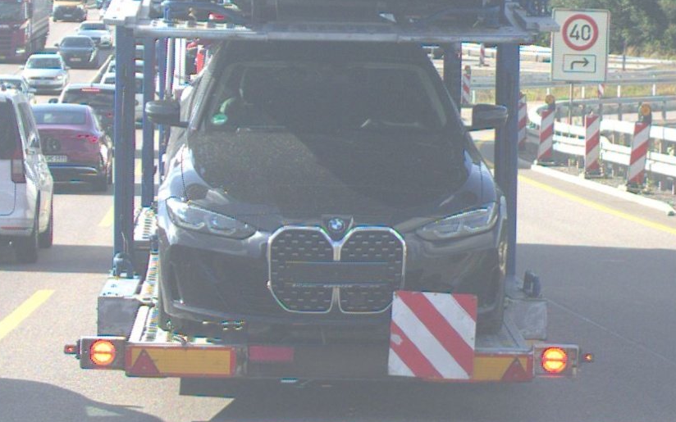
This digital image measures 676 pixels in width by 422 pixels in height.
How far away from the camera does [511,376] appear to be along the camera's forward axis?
46.4ft

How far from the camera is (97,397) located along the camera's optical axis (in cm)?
1576

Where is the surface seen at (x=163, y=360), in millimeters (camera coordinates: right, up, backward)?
(-874, -745, -14132)

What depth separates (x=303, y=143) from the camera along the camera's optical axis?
48.2ft

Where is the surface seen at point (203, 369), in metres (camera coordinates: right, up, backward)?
(-0.68, -0.79, -14.17)

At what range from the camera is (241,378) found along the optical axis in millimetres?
14179

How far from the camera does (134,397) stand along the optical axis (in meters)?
15.9

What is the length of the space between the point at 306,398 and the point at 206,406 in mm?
1316

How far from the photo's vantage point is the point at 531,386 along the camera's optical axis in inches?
557

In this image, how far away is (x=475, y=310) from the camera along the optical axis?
13.9 metres

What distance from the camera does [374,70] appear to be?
629 inches

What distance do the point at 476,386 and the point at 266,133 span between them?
1.89 m

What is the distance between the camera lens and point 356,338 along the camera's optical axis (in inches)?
617

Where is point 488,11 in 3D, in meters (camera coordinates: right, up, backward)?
(0.81, 1.06, -15.10)
